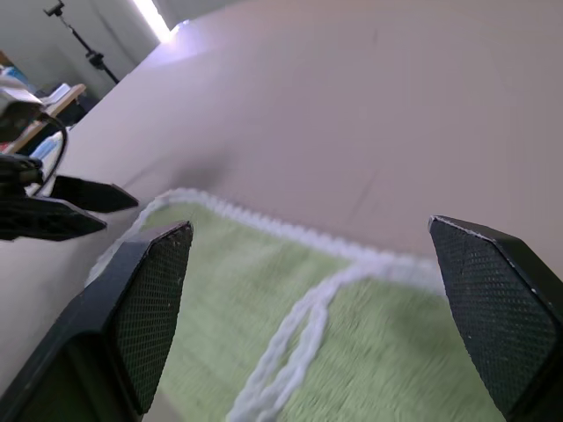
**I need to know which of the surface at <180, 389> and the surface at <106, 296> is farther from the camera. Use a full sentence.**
Of the surface at <180, 389> and the surface at <106, 296>, the more remote from the camera is the surface at <180, 389>.

